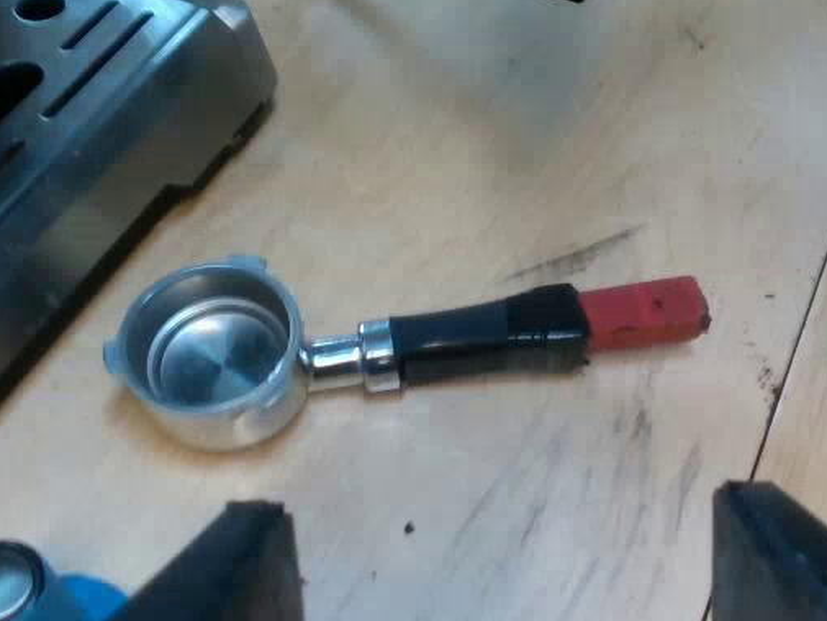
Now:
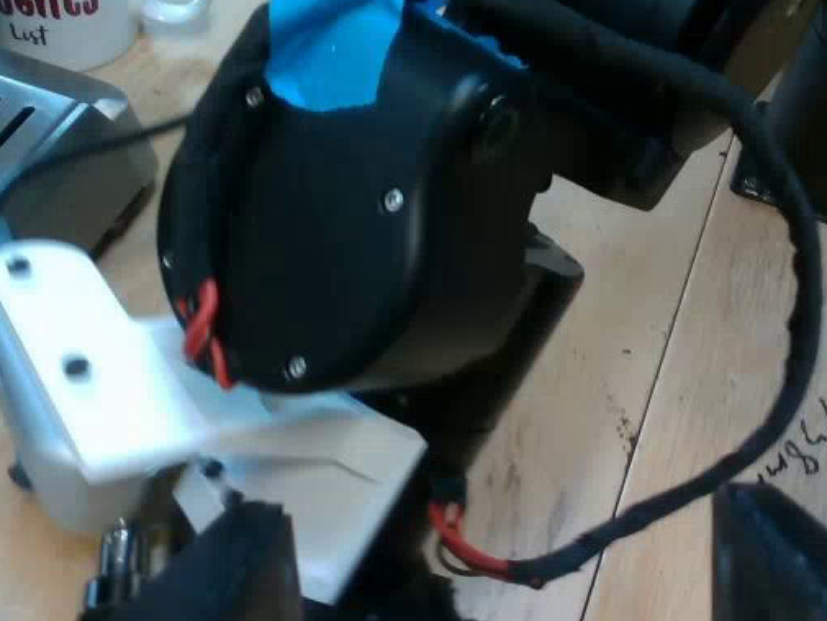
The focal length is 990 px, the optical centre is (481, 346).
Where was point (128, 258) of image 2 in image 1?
[246, 180]
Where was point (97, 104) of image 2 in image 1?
[218, 11]
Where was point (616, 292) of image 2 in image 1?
[760, 231]
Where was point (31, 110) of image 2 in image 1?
[150, 15]
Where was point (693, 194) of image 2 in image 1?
out of view
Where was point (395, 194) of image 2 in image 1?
moved
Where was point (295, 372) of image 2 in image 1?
moved
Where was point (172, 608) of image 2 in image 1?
on the gripper
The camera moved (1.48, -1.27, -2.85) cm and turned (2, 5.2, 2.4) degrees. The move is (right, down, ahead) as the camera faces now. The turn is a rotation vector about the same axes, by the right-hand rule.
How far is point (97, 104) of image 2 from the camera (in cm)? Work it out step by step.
Same point in image 1: (218, 11)
Lens distortion: small
Corrected for the turn = (218, 11) rotated by (-2, -5.2, -2.4) degrees = (109, 53)
Shift in y = 53 - 104 = -51 px
Pixels from centre = 53 - 346 = -293 px
Depth = (focal length * move down - pixels from centre * move ahead) / shift = (990 * (-1.27) - (-293) * (-2.85)) / (-51) = (-1257.3 - 835.05) / (-51) = -2092.35 / (-51) = 41.0 cm
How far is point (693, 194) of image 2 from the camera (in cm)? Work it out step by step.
Same point in image 1: out of view, so can't triangulate
Depth by eye ≈ 51.6 cm
